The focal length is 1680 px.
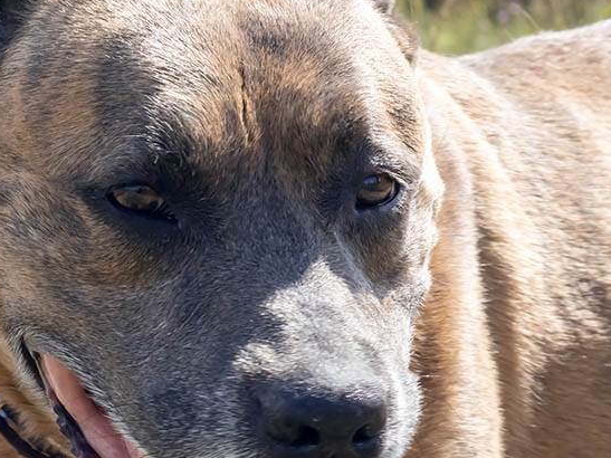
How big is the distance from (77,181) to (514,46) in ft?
5.62

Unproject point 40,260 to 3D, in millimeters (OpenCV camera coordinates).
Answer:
(-430, 52, 2779)

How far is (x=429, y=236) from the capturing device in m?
2.99

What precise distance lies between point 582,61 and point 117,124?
1598mm

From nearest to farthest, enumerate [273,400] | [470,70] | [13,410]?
[273,400], [13,410], [470,70]

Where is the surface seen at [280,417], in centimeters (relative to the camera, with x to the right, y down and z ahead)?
(-4, 28, 247)

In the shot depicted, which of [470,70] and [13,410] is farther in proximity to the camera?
[470,70]

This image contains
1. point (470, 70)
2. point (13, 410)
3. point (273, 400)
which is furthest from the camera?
point (470, 70)

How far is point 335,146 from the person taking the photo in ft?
9.11

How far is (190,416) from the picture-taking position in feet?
8.41

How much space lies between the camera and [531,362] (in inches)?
133

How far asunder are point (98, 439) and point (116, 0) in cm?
75

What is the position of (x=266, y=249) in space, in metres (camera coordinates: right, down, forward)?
(-0.06, 0.03, 2.67)

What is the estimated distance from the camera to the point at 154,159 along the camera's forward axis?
2677 millimetres

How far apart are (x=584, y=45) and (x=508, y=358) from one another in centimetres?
104

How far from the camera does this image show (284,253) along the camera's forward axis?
2669 millimetres

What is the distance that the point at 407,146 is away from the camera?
9.53 ft

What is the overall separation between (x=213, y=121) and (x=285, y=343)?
39 cm

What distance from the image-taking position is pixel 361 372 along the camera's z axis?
2528 millimetres

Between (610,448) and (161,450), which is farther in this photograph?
(610,448)

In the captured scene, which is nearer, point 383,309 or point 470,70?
point 383,309

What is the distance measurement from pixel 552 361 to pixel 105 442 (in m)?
1.03

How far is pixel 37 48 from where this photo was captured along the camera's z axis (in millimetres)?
2918
